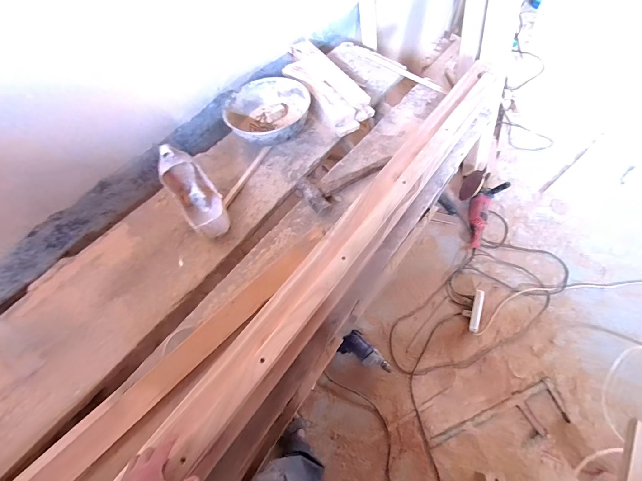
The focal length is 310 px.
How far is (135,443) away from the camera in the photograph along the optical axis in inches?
25.39

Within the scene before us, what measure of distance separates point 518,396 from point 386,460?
0.631m

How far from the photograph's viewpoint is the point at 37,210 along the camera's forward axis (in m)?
0.955

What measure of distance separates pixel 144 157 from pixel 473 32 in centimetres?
141.5

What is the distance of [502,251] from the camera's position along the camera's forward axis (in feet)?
5.460

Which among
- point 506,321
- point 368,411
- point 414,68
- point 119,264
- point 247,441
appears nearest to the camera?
point 247,441

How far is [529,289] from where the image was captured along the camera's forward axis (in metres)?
1.582

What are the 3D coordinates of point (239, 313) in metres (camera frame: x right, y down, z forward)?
(-0.190, 0.172, 0.727)

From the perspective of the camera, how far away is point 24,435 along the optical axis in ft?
2.123

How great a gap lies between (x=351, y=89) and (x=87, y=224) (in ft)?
3.136

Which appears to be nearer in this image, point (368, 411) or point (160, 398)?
point (160, 398)

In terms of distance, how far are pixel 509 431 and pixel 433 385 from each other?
33.1 cm

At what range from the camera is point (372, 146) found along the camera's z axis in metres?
1.028

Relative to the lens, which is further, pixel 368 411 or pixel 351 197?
pixel 368 411

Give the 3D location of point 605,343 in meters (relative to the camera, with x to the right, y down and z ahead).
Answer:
(1.349, 0.488, 1.477)

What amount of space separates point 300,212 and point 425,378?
96.7 centimetres

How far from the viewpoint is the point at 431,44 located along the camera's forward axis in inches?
93.90

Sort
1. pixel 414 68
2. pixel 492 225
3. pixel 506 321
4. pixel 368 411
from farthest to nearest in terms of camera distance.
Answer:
pixel 414 68
pixel 492 225
pixel 506 321
pixel 368 411

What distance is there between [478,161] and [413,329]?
101.6 centimetres

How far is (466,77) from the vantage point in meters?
1.101

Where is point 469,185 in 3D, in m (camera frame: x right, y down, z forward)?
(0.823, -0.308, 1.729)

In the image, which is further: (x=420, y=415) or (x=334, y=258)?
(x=420, y=415)

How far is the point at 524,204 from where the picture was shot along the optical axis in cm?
182.4
